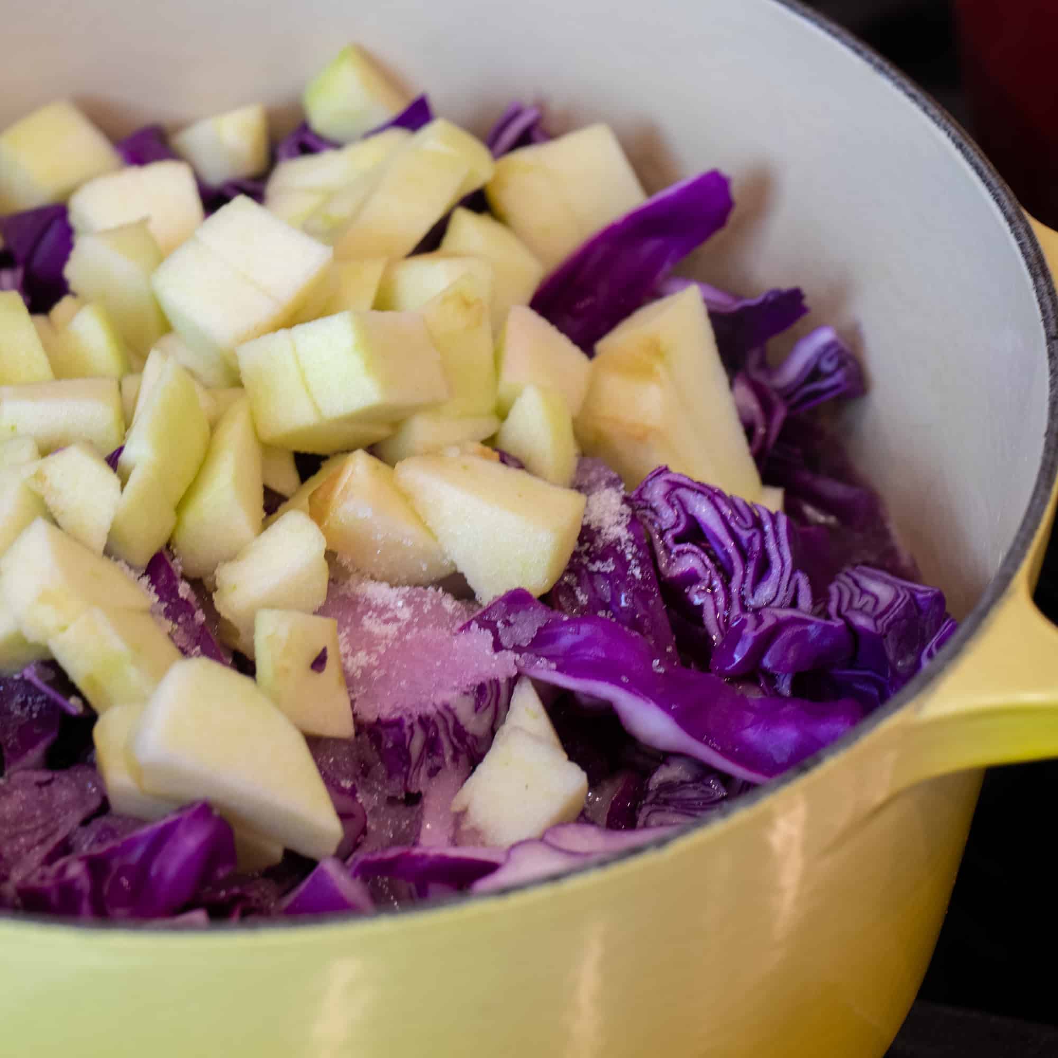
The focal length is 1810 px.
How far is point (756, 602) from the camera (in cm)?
33.5
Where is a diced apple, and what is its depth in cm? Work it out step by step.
Pixel: (692, 383)
Opposite edges: (645, 307), (755, 499)
Apparent size = sqrt((755 - 645)^2 + (499 - 307)^2) = 221 px
Physical size: about 4.5 cm
Distance from the camera = focal length * physical size / apparent size = 1810 * 4.5 / 221 = 36.9 cm
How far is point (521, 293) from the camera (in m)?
0.39
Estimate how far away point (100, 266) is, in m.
0.37
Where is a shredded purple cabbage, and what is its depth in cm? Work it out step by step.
Pixel: (631, 258)
Opposite edges: (551, 321), (727, 180)
Apparent size = sqrt((727 - 551)^2 + (321 - 180)^2) = 226 px
Physical size: about 5.0 cm
Distance from the camera = focal length * physical size / apparent size = 1810 * 5.0 / 226 = 40.0 cm
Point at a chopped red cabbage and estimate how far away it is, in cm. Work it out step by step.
Pixel: (662, 691)
Opposite edges: (475, 618), (814, 751)
Apparent size = sqrt((814 - 475)^2 + (751 - 618)^2) = 364 px
Physical size: about 6.2 cm
Distance from the camera = focal length * physical size / apparent size = 1810 * 6.2 / 364 = 30.8 cm
